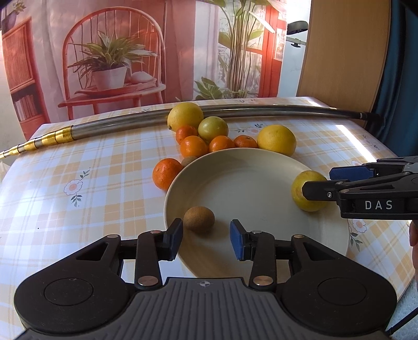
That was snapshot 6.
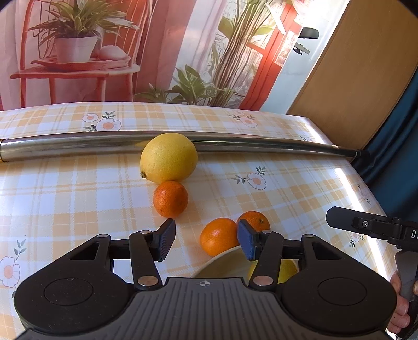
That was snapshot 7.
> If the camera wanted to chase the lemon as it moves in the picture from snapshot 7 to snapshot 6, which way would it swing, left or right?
Right
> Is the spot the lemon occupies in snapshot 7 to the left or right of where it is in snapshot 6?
Left
